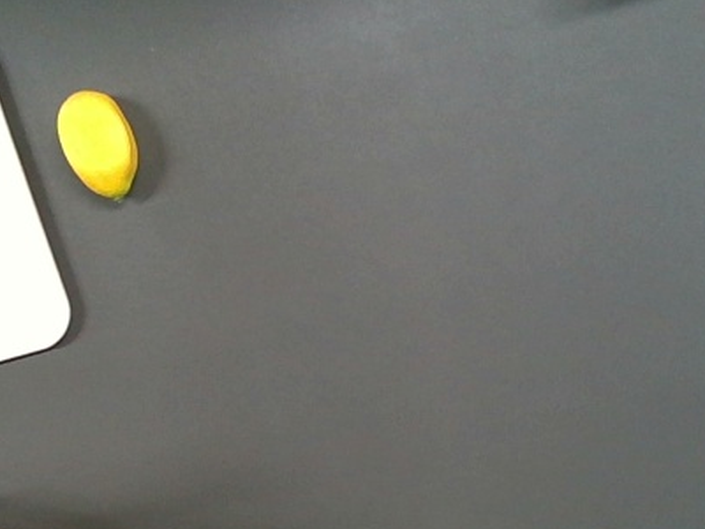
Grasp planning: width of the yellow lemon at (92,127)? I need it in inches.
2.1 inches
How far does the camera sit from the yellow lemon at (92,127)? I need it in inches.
20.4 inches
